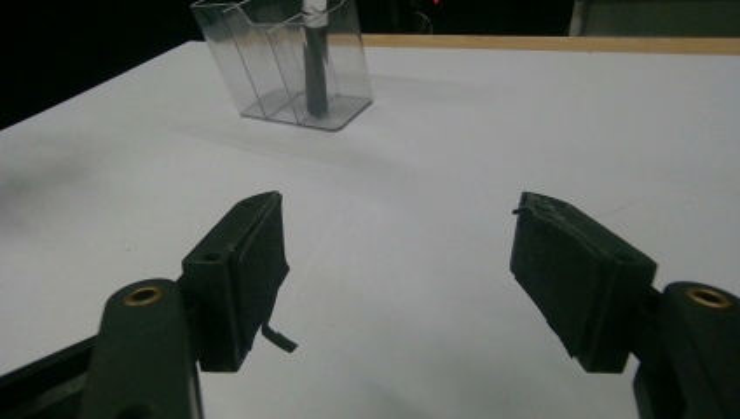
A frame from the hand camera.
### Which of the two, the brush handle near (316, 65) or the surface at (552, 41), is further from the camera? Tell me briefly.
The surface at (552, 41) is further.

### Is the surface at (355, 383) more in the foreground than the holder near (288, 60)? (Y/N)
Y.

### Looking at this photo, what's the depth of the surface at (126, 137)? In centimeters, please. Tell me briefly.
I'd estimate 38 centimeters.

